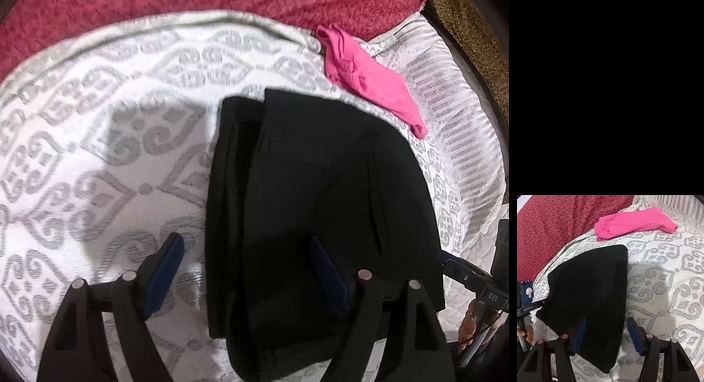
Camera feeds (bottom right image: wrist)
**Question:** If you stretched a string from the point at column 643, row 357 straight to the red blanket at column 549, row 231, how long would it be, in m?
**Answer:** ~0.560 m.

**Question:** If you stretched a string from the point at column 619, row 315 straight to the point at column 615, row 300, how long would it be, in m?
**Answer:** ~0.030 m.

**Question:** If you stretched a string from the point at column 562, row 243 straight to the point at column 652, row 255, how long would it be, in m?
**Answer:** ~0.422 m.

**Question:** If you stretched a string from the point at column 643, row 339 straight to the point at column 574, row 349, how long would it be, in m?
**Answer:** ~0.064 m.

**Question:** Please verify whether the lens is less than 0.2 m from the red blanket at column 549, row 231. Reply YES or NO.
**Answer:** NO.

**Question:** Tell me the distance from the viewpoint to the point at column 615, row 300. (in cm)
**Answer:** ~15.7 cm.

